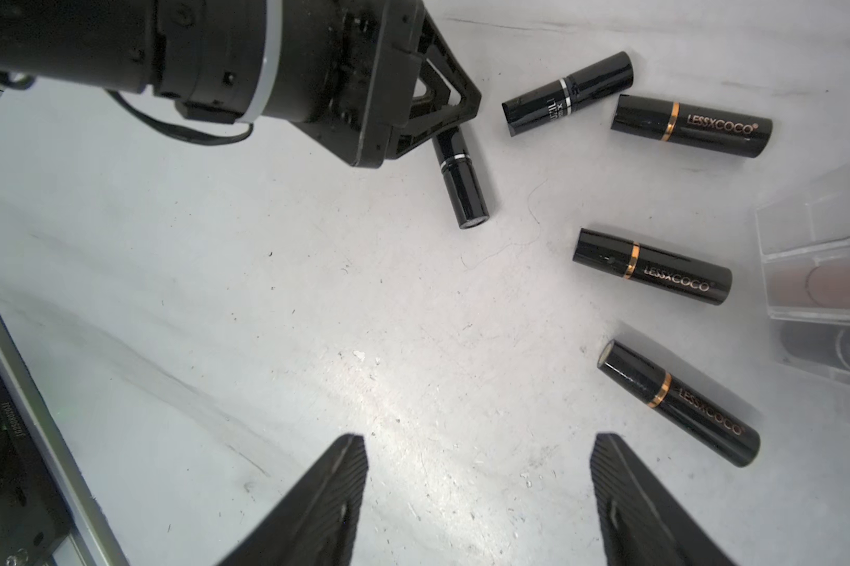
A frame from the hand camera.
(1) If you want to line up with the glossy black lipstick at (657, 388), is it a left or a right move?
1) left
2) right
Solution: 2
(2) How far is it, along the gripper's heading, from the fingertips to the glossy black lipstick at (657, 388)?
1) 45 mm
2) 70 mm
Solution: 2
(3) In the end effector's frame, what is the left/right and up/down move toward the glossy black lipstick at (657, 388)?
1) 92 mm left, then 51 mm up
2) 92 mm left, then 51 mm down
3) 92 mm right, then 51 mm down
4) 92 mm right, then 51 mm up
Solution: 3
